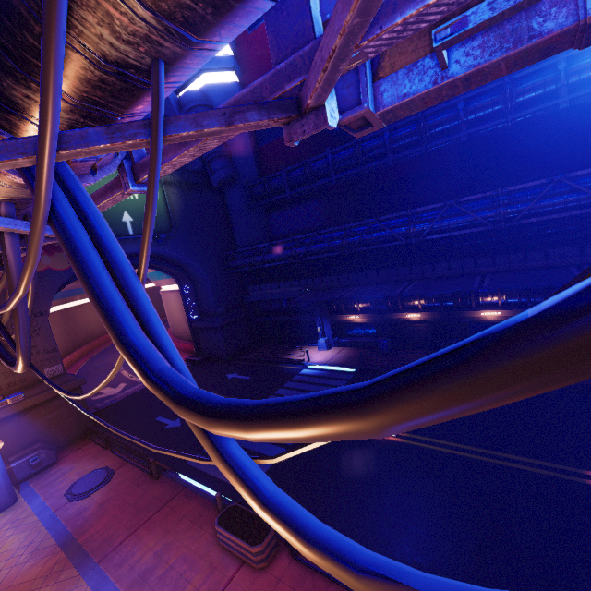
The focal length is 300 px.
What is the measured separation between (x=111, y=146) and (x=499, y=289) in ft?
73.8

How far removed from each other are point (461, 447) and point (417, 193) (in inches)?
996

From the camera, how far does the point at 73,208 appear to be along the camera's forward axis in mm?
2447

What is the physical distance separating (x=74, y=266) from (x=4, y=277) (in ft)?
20.3

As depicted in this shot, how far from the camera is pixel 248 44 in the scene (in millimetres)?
29688

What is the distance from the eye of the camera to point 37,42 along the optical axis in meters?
1.68

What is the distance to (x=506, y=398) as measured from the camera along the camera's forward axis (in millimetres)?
784

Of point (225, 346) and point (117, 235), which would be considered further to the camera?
point (225, 346)

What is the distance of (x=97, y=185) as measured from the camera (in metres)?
21.6

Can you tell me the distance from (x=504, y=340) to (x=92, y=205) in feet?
9.81

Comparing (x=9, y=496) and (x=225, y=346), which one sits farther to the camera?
(x=225, y=346)

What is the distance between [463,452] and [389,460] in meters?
3.09

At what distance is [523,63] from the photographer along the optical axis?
2051 mm

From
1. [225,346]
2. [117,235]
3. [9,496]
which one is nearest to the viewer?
[9,496]

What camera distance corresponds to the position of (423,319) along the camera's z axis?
73.7 feet

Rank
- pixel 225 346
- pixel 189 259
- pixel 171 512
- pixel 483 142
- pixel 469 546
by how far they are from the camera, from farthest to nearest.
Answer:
pixel 483 142, pixel 225 346, pixel 189 259, pixel 171 512, pixel 469 546

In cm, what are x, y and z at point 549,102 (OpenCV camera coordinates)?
(1480, -1125, 1719)

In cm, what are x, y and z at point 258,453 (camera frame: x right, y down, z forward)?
(-191, 811, 1512)

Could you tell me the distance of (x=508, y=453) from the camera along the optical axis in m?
12.1

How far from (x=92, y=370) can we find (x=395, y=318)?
1436 inches

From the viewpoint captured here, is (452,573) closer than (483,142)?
Yes

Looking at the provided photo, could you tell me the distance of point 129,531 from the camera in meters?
11.8

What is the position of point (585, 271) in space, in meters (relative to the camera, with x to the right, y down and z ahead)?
(0.97, -0.08, 0.99)
